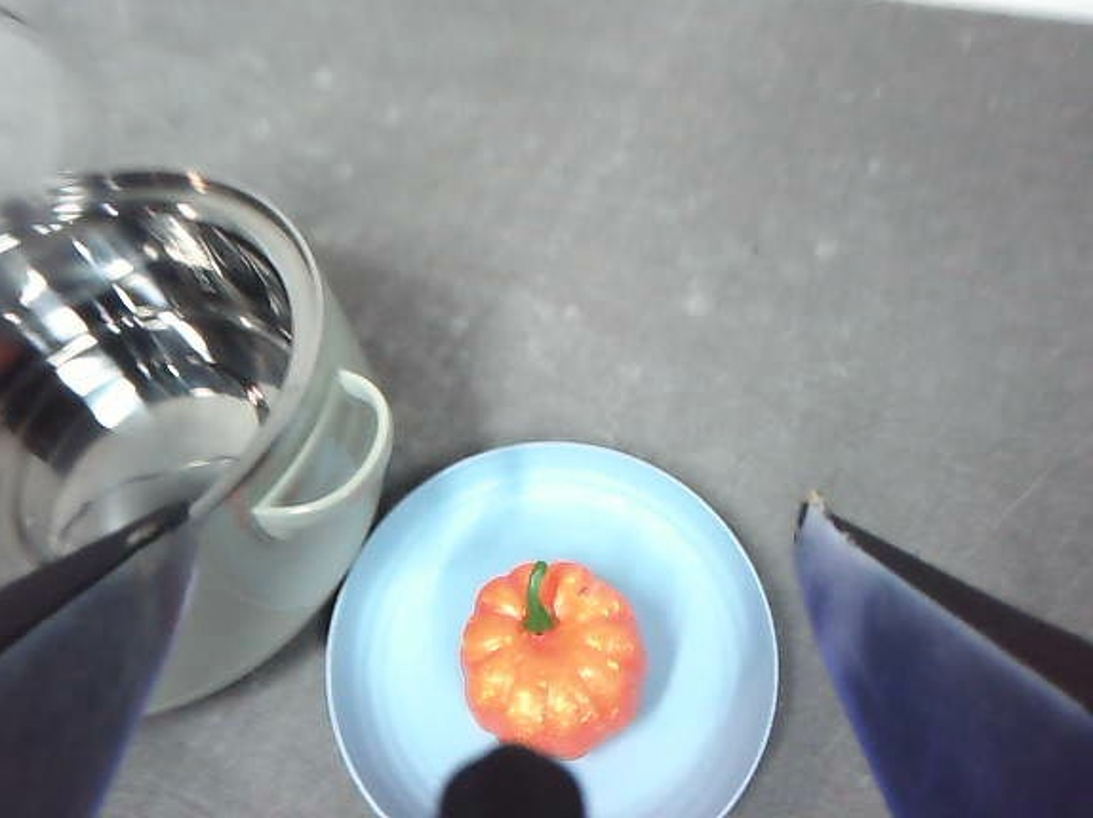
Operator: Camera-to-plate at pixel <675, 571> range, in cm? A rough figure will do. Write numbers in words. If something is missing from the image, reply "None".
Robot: Forty-one centimetres
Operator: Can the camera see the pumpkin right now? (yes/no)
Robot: Yes
